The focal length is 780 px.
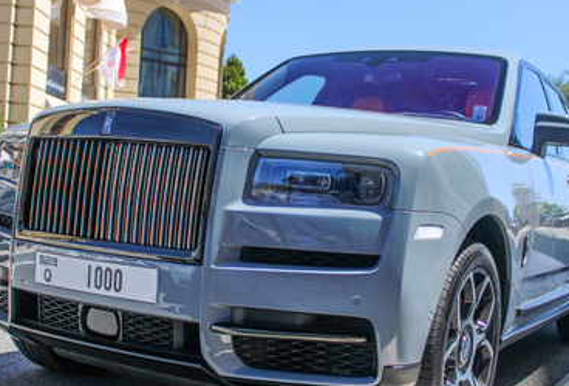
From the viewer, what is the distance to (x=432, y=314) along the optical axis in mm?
2549

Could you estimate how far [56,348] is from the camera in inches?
113

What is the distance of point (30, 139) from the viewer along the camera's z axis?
308 centimetres

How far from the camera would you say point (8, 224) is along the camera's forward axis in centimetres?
318

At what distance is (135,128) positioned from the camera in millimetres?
2721

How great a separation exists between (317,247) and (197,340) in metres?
0.51

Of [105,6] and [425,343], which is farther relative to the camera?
[105,6]

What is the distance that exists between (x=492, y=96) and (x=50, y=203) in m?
2.14

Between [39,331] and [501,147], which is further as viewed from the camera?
[501,147]

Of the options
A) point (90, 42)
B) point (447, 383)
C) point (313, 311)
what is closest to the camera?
point (313, 311)

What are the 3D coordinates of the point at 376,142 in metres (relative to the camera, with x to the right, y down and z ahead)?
(0.31, -0.17, 2.59)

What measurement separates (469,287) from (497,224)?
35cm

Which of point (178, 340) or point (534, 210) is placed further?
point (534, 210)

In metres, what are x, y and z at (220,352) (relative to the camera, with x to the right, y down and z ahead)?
(-0.20, 0.51, 2.47)

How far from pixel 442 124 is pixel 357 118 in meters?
0.55

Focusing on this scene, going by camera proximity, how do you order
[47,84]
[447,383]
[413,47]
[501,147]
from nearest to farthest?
[447,383], [501,147], [413,47], [47,84]

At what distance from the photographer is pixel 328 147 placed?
255cm

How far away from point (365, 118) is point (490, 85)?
4.08 feet

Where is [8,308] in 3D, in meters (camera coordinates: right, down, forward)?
(-1.05, 0.44, 3.01)

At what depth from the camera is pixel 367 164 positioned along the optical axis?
98.5 inches

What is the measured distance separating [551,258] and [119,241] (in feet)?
7.57

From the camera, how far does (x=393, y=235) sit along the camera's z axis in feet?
7.86

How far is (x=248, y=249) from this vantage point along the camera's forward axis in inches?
97.5
